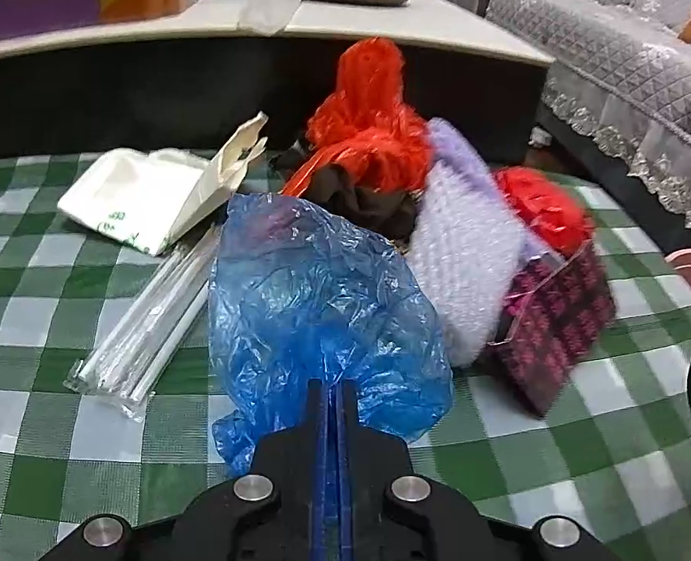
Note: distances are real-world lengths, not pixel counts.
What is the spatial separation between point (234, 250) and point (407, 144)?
15.4cm

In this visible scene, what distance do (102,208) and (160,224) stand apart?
43mm

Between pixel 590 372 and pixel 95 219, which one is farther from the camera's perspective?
pixel 95 219

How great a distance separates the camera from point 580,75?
1008mm

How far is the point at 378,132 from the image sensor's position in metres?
0.255

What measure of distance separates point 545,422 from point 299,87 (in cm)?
26.7

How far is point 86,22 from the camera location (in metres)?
0.292

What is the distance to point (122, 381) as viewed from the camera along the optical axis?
19.1 centimetres

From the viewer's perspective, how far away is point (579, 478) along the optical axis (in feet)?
0.580

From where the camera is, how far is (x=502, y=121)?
0.359m

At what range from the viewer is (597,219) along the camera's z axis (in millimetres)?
344

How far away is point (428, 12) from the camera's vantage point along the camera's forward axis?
43.4cm

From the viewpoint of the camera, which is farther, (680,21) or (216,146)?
(680,21)

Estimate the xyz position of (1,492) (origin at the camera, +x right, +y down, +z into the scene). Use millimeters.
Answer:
(-136, 85, 140)

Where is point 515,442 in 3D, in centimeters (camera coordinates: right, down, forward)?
(7.4, 7.0, 19.1)

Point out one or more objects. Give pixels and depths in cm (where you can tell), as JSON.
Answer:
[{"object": "white paper bag", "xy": [146, 195], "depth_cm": 28.7}, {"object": "crumpled blue plastic bag", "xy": [324, 302], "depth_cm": 13.8}, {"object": "low white-topped cabinet", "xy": [410, 23]}]

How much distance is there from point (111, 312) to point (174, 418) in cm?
7.3

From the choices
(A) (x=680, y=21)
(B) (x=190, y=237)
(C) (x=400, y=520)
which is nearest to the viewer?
(C) (x=400, y=520)
